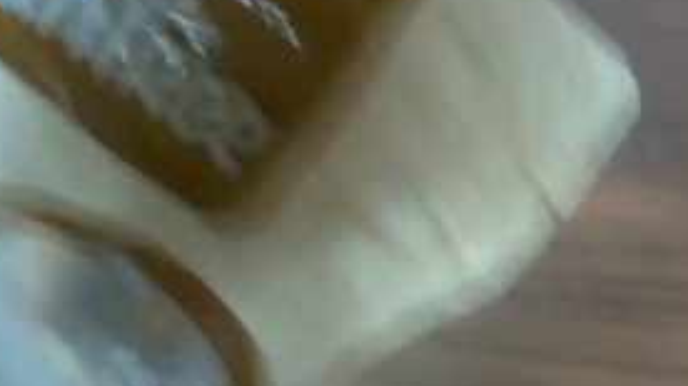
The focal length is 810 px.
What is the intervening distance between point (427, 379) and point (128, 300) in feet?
0.198

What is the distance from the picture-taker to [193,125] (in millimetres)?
149

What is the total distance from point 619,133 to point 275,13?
6.4 cm

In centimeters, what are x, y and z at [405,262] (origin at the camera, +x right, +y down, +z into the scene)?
(1.1, 1.3, 15.3)

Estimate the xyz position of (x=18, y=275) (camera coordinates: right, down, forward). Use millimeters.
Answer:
(-63, 16, 152)

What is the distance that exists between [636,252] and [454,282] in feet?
0.109

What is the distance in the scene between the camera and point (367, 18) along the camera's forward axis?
146 millimetres

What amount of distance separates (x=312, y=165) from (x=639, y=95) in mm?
58

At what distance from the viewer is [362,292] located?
154 millimetres

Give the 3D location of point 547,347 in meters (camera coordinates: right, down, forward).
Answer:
(0.038, 0.030, 0.155)

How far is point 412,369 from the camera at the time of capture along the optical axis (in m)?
0.156

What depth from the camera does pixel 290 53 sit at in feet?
0.483

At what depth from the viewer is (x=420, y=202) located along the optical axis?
151 mm

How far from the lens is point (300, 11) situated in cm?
14.6

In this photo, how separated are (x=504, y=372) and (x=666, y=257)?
36 mm

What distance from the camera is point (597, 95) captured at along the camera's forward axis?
149 millimetres

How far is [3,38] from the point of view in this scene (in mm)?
146

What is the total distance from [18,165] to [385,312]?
0.075m
